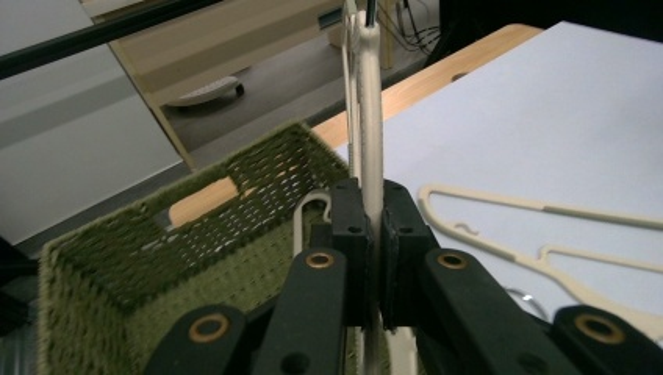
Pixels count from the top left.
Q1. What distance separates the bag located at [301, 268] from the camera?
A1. I can't spot any bag.

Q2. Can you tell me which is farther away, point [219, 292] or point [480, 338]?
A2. Point [219, 292]

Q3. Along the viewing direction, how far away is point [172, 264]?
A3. Roughly 36.7cm

